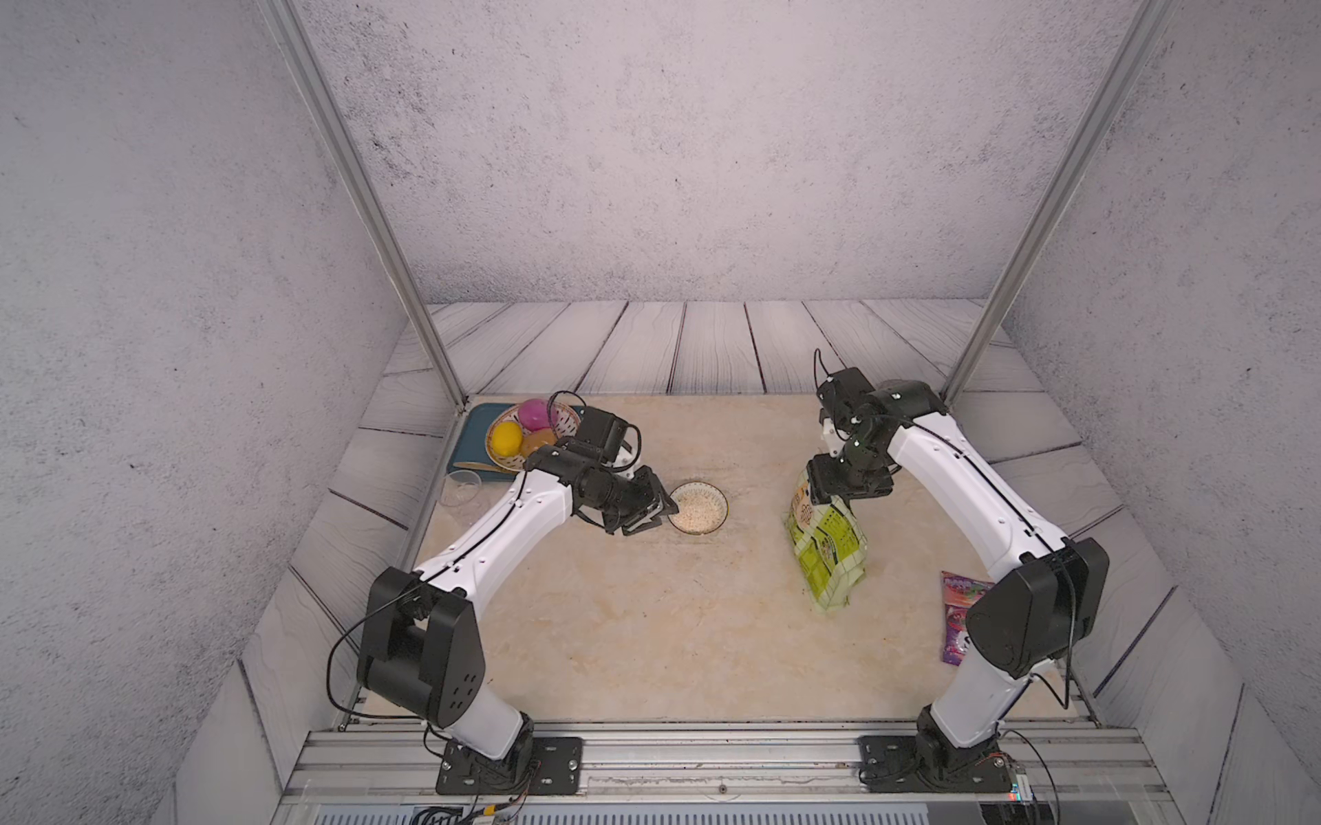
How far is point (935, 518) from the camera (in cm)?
102.7
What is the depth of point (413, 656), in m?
0.46
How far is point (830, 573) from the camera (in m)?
0.83
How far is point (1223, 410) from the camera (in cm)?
64.4
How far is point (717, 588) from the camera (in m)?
0.93
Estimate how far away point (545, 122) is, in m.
0.83
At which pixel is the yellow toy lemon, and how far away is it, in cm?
(507, 436), 109.4 cm
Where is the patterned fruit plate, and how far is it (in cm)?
(567, 413), 116.2 cm
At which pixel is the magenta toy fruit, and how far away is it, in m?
(534, 414), 1.117 m
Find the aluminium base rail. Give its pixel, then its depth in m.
(621, 764), 0.758 m
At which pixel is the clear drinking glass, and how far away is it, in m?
(457, 487), 1.030 m
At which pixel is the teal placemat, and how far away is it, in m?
(468, 445), 1.137 m
